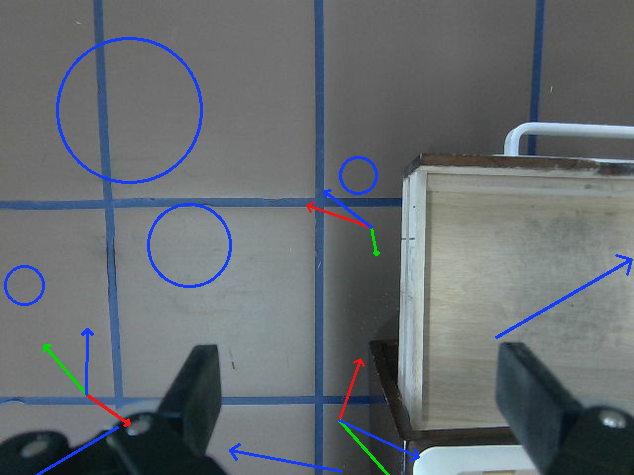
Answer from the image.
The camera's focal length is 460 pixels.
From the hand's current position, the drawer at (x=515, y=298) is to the right.
